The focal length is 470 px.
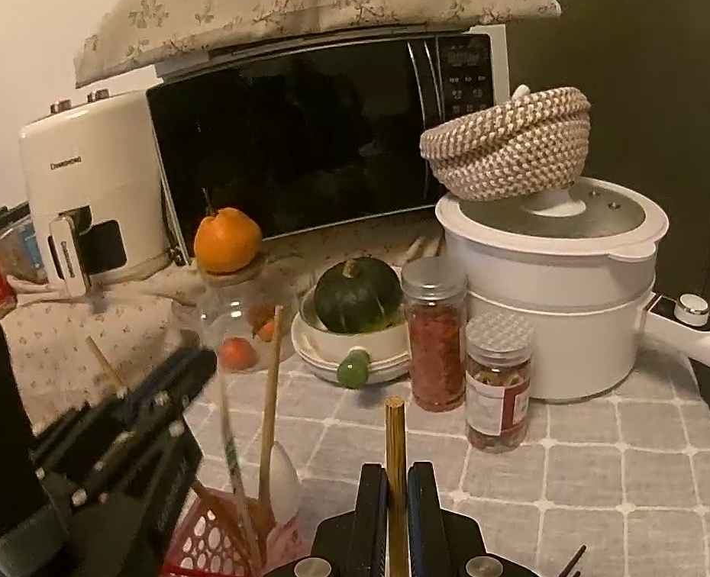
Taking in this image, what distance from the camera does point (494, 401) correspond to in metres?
0.367

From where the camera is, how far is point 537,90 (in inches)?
30.60

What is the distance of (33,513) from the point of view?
0.105 metres

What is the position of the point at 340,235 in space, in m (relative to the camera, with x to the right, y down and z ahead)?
(-0.020, -0.074, 0.650)

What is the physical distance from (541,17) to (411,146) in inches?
9.76

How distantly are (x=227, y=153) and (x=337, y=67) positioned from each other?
17.0 centimetres

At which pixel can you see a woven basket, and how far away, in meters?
(514,154), 0.379 meters

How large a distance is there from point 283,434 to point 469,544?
1.326ft

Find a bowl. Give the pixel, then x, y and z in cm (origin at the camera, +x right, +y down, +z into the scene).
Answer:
[365, 346], at (1.0, 5.8, 47.0)

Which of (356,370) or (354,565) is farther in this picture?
(356,370)

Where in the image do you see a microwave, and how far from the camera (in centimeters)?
(321, 133), 57.3 centimeters

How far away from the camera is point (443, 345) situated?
0.420 meters

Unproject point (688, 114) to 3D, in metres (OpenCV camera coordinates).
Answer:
(0.394, -0.233, 0.442)

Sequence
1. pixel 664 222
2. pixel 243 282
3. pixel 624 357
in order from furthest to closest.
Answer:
pixel 243 282, pixel 624 357, pixel 664 222

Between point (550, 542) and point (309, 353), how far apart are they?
1.034ft

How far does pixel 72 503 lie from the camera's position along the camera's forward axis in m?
0.142

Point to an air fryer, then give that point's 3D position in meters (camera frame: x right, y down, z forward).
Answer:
(91, 187), at (-0.379, -0.157, 0.594)

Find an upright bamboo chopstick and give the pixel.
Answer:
(395,439)

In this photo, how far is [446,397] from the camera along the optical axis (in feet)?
1.473

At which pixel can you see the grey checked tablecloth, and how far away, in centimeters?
(626,507), 30.8 centimeters

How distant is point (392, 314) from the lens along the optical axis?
0.510 metres

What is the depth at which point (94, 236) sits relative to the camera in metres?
0.619

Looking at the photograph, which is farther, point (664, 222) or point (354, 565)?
point (664, 222)
